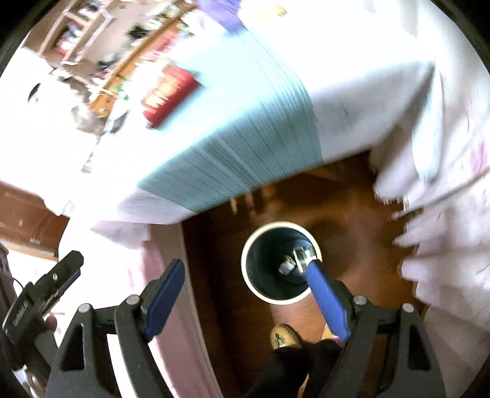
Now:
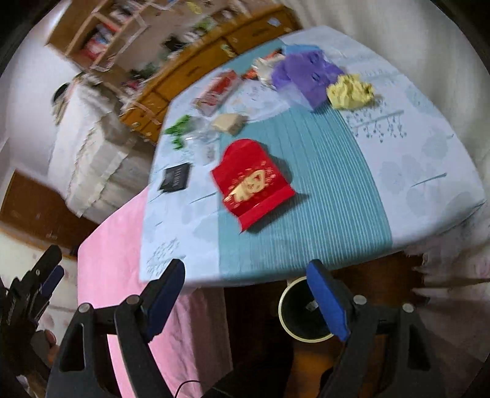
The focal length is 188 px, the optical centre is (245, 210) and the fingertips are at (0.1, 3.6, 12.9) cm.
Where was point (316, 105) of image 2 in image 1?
[228, 27]
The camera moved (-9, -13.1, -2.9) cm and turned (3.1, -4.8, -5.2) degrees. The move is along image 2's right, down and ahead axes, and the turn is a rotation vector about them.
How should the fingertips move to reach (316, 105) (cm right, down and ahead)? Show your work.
Same point in image 1: (228, 27)
Lens distortion: too large to triangulate
Estimated depth ≈ 24.0 cm
Right of the camera ≈ 10.8 cm
Down from the camera ≈ -16.1 cm
Offset = (right, down, depth) - fingertips = (10.8, -16.1, 24.0) - (0.1, 3.6, 12.9) = (10.7, -19.7, 11.1) cm
Between the fingers? no
